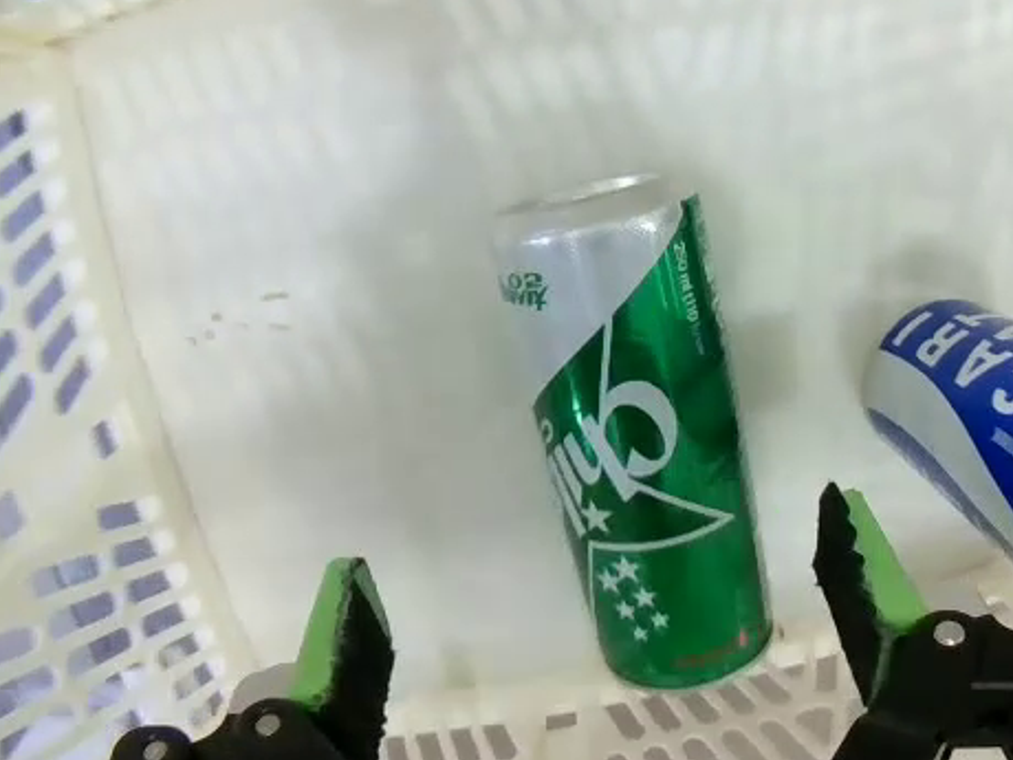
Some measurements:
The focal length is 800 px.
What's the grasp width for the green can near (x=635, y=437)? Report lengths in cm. 4.8
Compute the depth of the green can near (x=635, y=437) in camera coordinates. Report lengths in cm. 18.0
